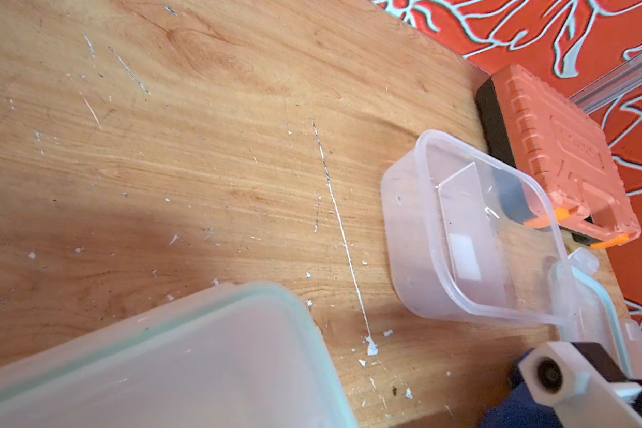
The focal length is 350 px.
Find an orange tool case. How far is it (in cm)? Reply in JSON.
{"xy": [542, 134], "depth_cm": 41.0}
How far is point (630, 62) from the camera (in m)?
0.601
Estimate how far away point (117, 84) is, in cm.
20.7
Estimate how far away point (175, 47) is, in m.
0.237
